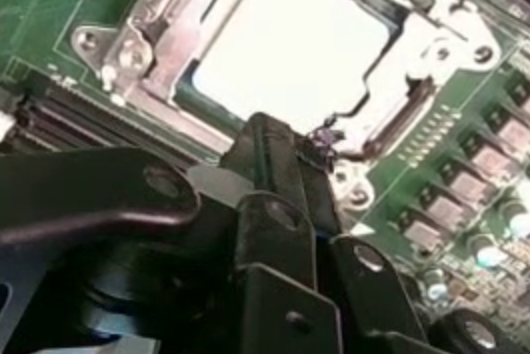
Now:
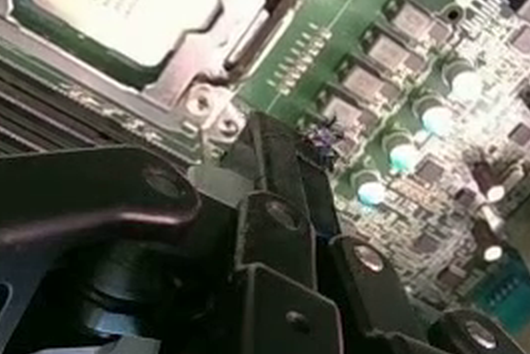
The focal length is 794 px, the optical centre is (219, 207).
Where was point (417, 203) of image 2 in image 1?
[525, 262]
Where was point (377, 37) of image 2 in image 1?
[505, 118]
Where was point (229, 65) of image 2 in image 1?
[367, 143]
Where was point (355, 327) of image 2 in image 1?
on the gripper
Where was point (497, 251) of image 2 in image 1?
out of view
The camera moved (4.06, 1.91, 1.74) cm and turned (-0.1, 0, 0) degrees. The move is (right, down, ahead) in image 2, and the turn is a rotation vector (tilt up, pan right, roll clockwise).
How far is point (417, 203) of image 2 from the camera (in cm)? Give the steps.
Same point in image 1: (525, 262)
Lens distortion: small
With the camera's turn undone = (525, 262) rotated by (0.1, 0, 0) degrees = (525, 261)
Shift in x = 525 − 417 = 108 px
Pixels from centre = 525 − 219 = 306 px
Depth = (focal length × move right − pixels from centre × move ahead) ÷ shift = (794 × 4.06 − 306 × 1.74) ÷ 108 = (3223.64 − 532.44) ÷ 108 = 2691.2 ÷ 108 = 24.9 cm
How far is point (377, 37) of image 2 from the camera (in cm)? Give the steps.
Same point in image 1: (505, 118)
Lens distortion: small
With the camera's turn undone = (505, 118) rotated by (0.1, 0, 0) degrees = (505, 117)
Shift in x = 505 − 377 = 128 px
Pixels from centre = 505 − 219 = 286 px
Depth = (focal length × move right − pixels from centre × move ahead) ÷ shift = (794 × 4.06 − 286 × 1.74) ÷ 128 = (3223.64 − 497.64) ÷ 128 = 2726 ÷ 128 = 21.3 cm
